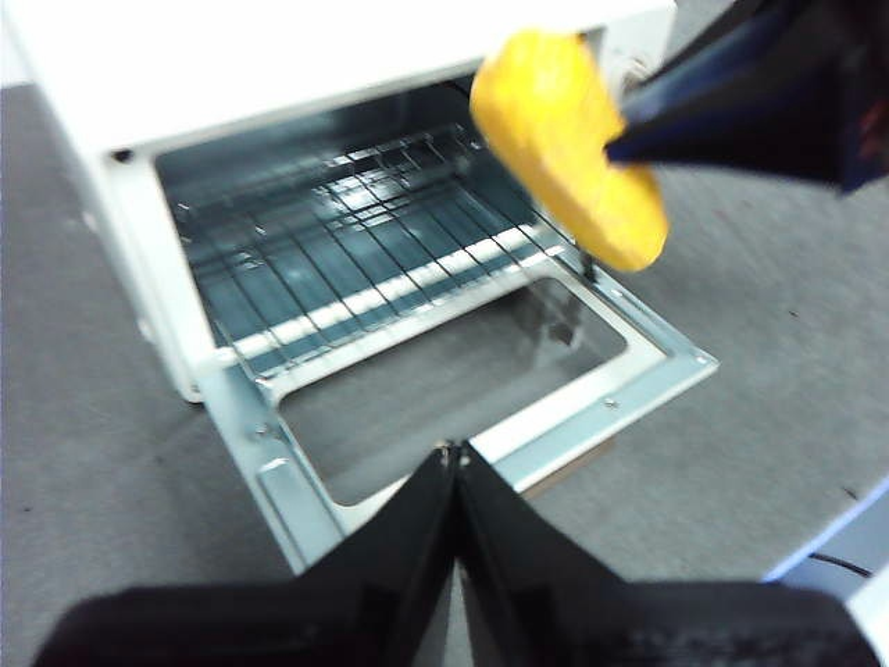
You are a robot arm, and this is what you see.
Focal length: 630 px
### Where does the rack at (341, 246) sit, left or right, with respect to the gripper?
Left.

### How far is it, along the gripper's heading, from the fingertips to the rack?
Approximately 37.6 cm.

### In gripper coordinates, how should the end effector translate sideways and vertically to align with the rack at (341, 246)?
Left by 8.9 cm and down by 3.6 cm.

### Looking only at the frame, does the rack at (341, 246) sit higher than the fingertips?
Yes.

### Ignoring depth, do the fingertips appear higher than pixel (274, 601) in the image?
Yes.

